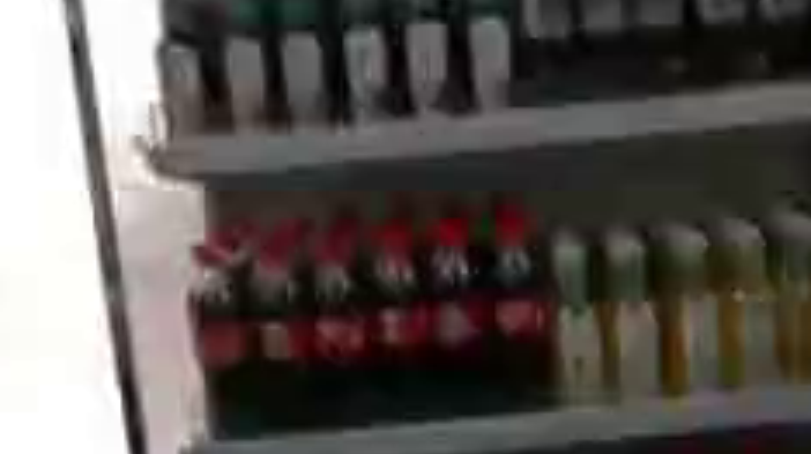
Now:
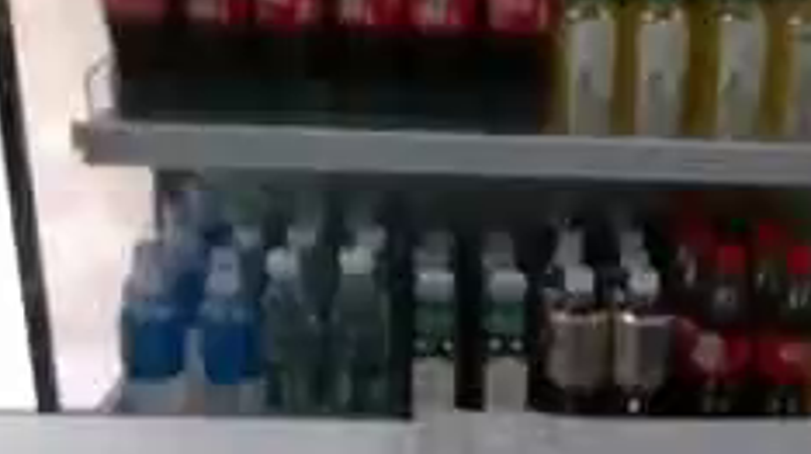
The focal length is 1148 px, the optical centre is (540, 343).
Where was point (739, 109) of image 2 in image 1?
[704, 369]
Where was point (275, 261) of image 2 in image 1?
out of view
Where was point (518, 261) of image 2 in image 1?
out of view
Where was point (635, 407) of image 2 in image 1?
out of view
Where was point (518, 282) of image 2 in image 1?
out of view
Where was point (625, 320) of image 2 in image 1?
out of view
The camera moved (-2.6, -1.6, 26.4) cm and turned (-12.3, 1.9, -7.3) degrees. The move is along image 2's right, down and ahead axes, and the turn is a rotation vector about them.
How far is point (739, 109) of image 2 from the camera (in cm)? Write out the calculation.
Match in image 1: (704, 369)
Lens distortion: small
Without the rotation = (704, 369) rotated by (12.3, -1.9, 7.3) degrees = (679, 140)
Shift in x = 679 - 739 = -60 px
Pixels from centre = 679 - 540 = 139 px
Depth = (focal length * move right - pixels from centre * move ahead) / shift = (1148 * (-2.6) - 139 * 26.4) / (-60) = (-2984.8 - 3669.6) / (-60) = -6654.4 / (-60) = 110.9 cm
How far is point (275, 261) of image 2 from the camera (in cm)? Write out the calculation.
Match in image 1: out of view, so can't triangulate
Estimated depth ≈ 114.4 cm
